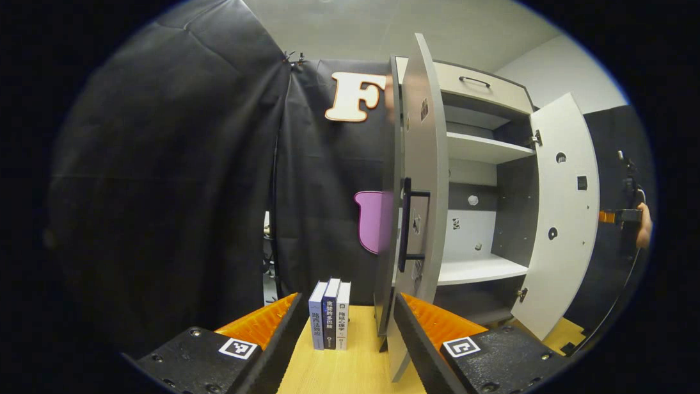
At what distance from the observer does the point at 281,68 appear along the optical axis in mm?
731

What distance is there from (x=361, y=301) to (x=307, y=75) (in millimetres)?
1271

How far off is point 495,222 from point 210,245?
1072 mm

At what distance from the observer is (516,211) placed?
57.5 cm

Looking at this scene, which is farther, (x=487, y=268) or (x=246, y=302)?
(x=246, y=302)

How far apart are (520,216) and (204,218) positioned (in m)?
1.031

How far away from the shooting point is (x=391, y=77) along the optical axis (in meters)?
0.503

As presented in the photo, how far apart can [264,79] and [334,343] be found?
110.6cm

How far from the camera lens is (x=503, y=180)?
67.3 cm

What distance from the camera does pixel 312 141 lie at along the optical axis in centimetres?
83.1

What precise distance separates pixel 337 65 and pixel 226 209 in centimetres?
88.9

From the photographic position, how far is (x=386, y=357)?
1.487 feet

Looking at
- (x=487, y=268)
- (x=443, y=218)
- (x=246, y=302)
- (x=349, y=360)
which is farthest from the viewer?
(x=246, y=302)

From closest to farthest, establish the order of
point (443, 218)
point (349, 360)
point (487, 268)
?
point (443, 218) < point (349, 360) < point (487, 268)

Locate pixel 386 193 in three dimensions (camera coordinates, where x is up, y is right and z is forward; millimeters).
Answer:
(14, 112, 615)

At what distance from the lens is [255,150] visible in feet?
2.263

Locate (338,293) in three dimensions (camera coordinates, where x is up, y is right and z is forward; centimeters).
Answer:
(-33.3, -3.4, 55.9)

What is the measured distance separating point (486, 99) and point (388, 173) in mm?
437

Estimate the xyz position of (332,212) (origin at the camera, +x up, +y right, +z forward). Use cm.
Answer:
(-7.2, -7.3, 84.2)

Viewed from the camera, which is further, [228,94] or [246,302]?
[246,302]

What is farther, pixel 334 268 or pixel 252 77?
pixel 334 268

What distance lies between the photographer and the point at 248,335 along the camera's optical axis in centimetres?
7.4

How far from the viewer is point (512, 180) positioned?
61.4cm
